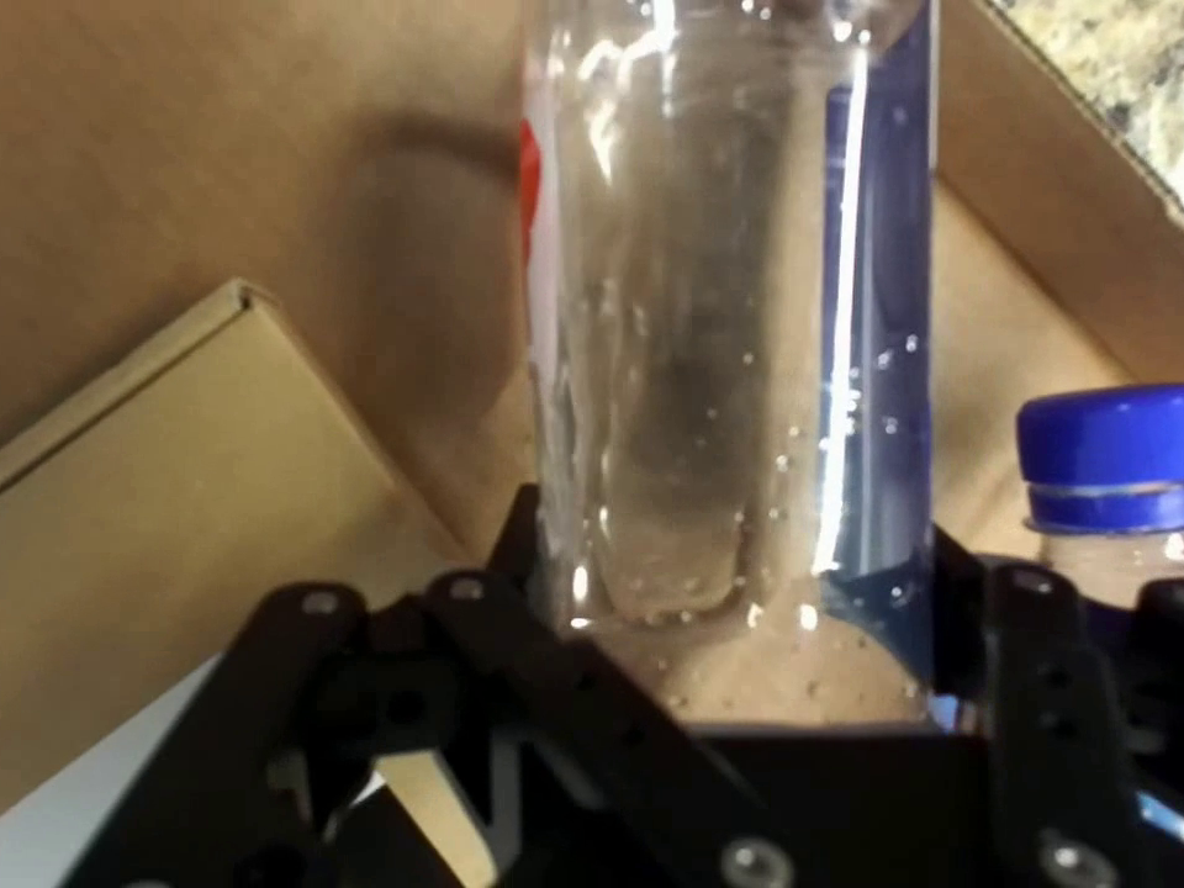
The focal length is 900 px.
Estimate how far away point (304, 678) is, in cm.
10.2
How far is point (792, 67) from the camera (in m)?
0.133
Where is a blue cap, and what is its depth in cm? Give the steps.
Location: (1122, 452)
Edge pixels: (1118, 388), (1128, 532)
Apparent size = √((1128 − 1118)² + (532 − 388)²) = 144 px
Physical size ≈ 2.3 cm
Distance = focal length × physical size / apparent size = 900 × 2.3 / 144 = 14.4 cm
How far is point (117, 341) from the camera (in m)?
0.185
